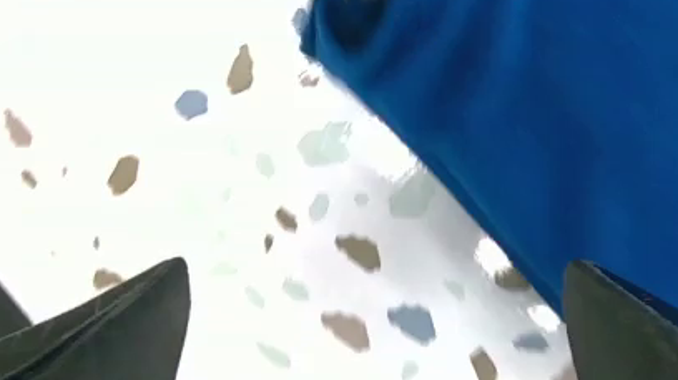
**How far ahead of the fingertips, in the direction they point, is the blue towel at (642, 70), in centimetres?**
About 7.2 cm.

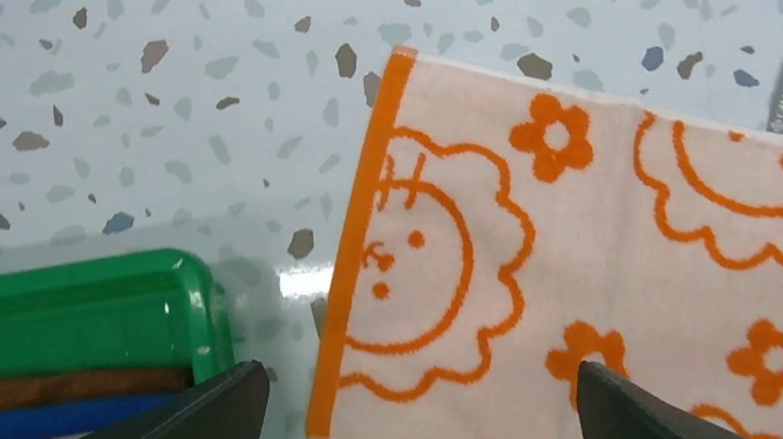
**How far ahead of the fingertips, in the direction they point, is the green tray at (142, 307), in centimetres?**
About 11.8 cm.

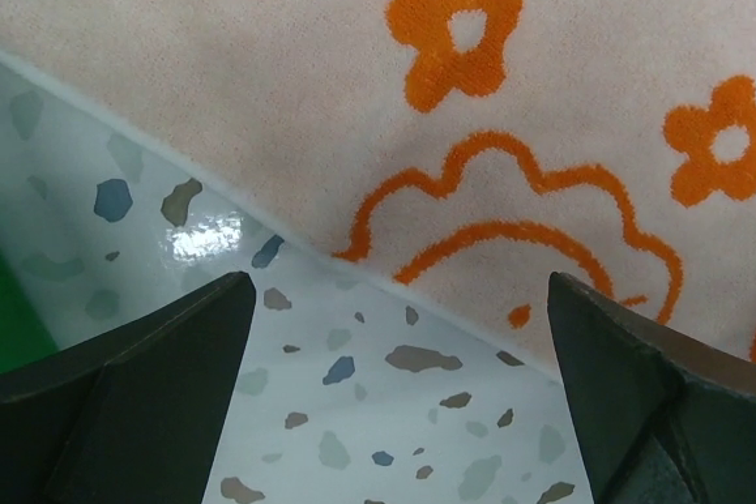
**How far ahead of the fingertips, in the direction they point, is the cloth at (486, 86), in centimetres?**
About 6.5 cm.

